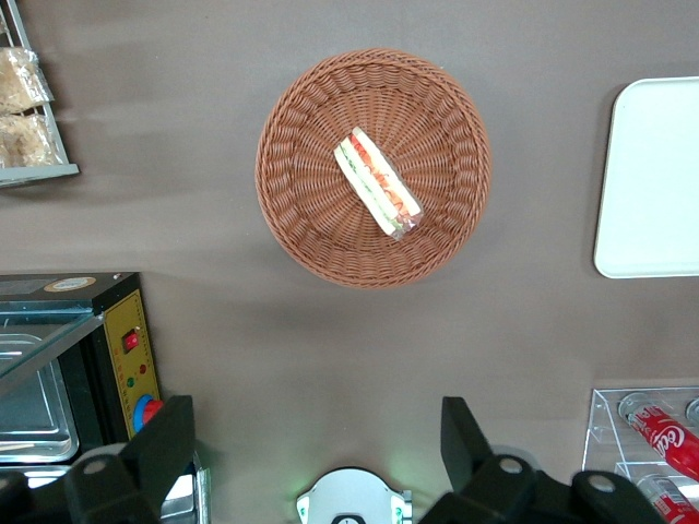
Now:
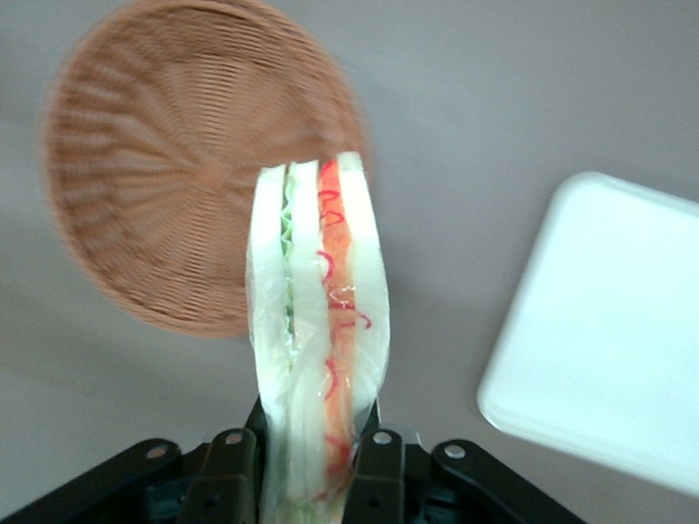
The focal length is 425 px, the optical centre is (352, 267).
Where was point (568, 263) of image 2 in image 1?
[635, 148]
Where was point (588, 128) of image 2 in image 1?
[625, 48]
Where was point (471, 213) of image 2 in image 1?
[556, 138]
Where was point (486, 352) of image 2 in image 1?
[592, 230]
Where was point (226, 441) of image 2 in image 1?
on the gripper
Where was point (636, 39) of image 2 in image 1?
out of view
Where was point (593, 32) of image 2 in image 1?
out of view
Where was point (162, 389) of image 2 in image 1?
[372, 334]
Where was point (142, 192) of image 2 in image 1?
[325, 204]
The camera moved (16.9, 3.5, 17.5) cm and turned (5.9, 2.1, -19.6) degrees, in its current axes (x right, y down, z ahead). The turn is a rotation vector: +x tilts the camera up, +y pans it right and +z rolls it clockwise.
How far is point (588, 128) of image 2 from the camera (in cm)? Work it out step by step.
In image 1: (625, 48)
Lens distortion: small
Corrected for the turn = (625, 48) rotated by (-5.9, -2.1, 19.6) degrees = (642, 198)
Disparity in y = 198 - 128 = 70 px
Pixels from centre = 198 - 267 = -69 px
Depth = (focal length * move down - pixels from centre * move ahead) / disparity = (425 * 3.5 - (-69) * 17.5) / 70 = (1487.5 - (-1207.5)) / 70 = 2695 / 70 = 38.5 cm
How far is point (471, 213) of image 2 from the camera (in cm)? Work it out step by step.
In image 1: (556, 138)
Lens distortion: small
Corrected for the turn = (556, 138) rotated by (-5.9, -2.1, 19.6) degrees = (557, 255)
Disparity in x = 557 - 471 = 86 px
Pixels from centre = 557 - 352 = 205 px
Depth = (focal length * move right - pixels from centre * move ahead) / disparity = (425 * 16.9 - 205 * 17.5) / 86 = (7182.5 - 3587.5) / 86 = 3595 / 86 = 41.8 cm
